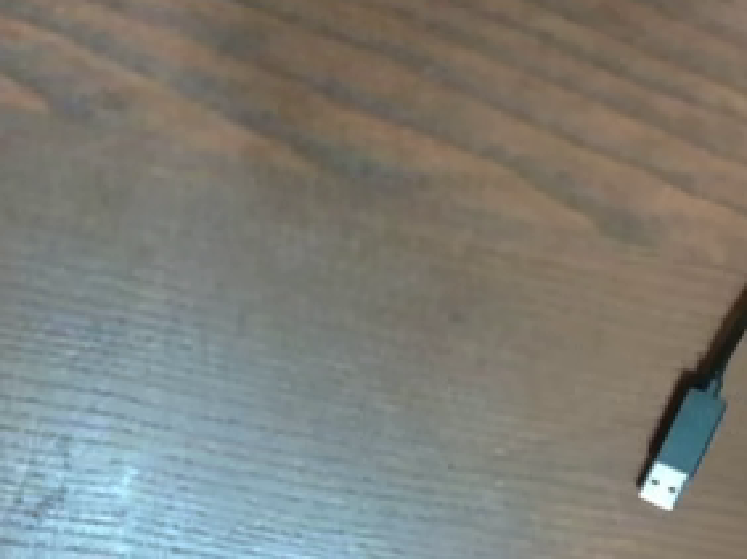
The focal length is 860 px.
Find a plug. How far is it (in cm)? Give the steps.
Position in the image: (671, 454)
Edge pixels: (653, 505), (717, 380)
Span in the image = sqrt((717 - 653)^2 + (505 - 380)^2) = 140 px
Real span: about 4.6 cm
Depth = focal length * real span / span in the image = 860 * 4.6 / 140 = 28.3 cm
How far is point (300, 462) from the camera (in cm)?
25.8
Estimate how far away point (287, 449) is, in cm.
25.7
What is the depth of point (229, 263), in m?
0.25
